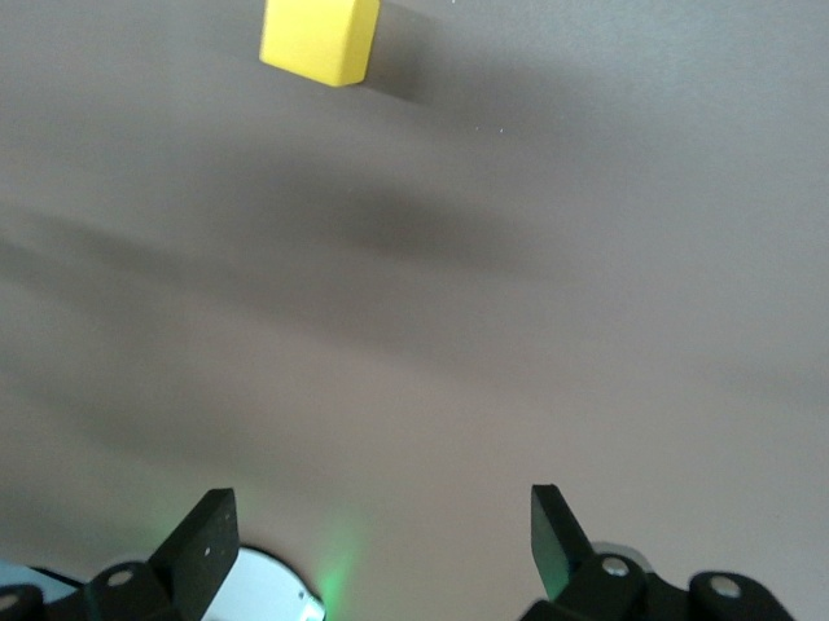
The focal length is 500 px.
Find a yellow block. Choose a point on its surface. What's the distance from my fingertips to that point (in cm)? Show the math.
Where the fingertips would meet: at (384, 494), depth: about 16.4 cm
Yellow block: at (317, 39), depth: about 28.5 cm
Ahead = object depth - fingertip depth = 28.5 - 16.4 = 12.1 cm
Right of the fingertips: about -4.6 cm
Down from the fingertips: about -21.6 cm
Straight-line distance = sqrt(ahead^2 + right^2 + down^2) = sqrt(12.1^2 + (-4.6)^2 + (-21.6)^2) = 25.2 cm
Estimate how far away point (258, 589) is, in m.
0.574
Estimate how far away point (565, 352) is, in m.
0.391
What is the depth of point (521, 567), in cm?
51.3
